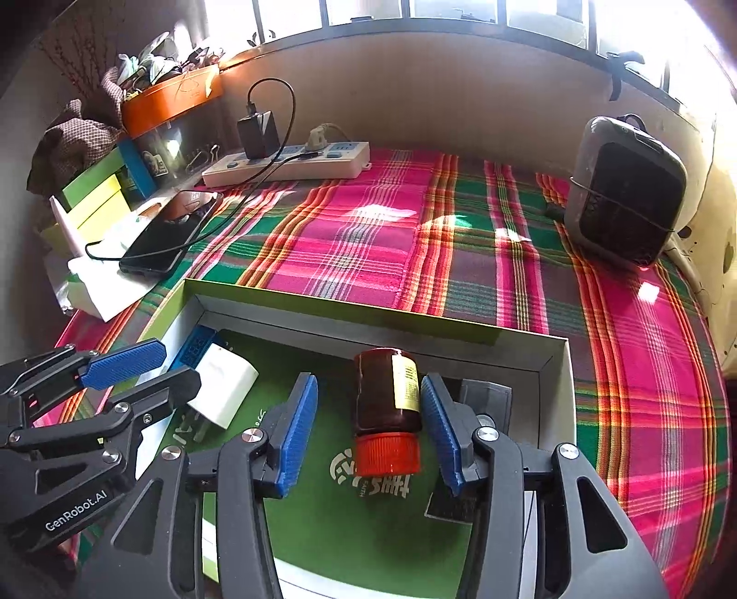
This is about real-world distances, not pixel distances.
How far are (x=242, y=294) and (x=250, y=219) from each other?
0.500ft

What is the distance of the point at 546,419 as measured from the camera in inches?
4.54

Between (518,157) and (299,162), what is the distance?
1.030 ft

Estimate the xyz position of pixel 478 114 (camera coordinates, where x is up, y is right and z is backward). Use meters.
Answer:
(0.281, 0.162, -0.314)

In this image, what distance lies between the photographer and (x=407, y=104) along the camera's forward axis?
345 millimetres

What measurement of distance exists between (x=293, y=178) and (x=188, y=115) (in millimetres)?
313

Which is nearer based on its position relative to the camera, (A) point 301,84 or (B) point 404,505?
(B) point 404,505

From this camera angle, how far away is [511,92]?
269 mm

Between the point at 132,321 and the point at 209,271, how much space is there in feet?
0.313

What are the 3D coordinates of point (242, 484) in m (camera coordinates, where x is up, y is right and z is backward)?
(-0.044, -0.031, -0.056)

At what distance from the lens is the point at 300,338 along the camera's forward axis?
0.553 feet

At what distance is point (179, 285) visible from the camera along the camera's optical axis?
0.544ft

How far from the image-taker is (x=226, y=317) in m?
0.185

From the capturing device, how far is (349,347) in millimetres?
161

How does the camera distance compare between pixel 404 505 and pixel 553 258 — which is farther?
pixel 553 258

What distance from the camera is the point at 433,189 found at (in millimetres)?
285

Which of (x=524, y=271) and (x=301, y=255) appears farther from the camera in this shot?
(x=301, y=255)

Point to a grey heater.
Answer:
(627, 198)
